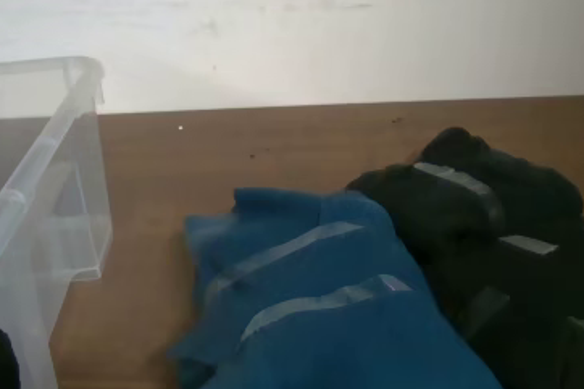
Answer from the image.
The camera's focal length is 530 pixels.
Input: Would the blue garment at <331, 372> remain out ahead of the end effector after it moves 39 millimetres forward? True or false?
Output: True.
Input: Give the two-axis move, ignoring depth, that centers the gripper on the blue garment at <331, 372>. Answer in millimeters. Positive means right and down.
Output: (25, 83)
